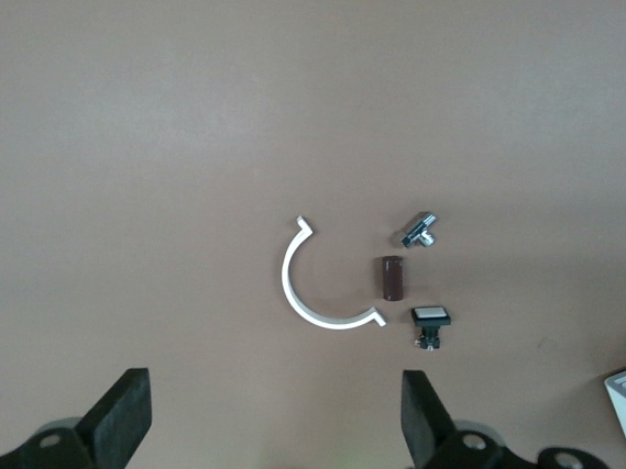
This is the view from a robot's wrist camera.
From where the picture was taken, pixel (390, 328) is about 0.65 m away.
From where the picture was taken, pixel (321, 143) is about 0.60 m away.
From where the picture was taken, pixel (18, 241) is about 0.63 m away.
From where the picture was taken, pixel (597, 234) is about 0.62 m away.
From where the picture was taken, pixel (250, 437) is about 0.69 m away.
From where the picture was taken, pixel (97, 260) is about 0.64 m away.
